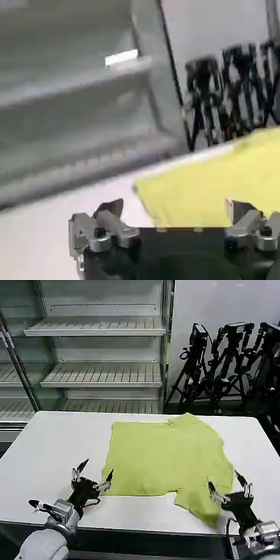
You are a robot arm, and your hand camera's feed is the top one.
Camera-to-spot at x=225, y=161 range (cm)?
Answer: Roughly 49 cm.
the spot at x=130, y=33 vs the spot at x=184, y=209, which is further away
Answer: The spot at x=130, y=33.
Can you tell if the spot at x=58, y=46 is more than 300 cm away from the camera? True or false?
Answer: False.
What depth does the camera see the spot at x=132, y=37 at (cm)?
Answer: Roughly 139 cm.
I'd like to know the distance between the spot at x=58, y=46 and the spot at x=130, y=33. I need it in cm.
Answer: Roughly 39 cm.
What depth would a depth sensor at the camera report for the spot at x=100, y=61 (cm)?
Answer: Roughly 103 cm.
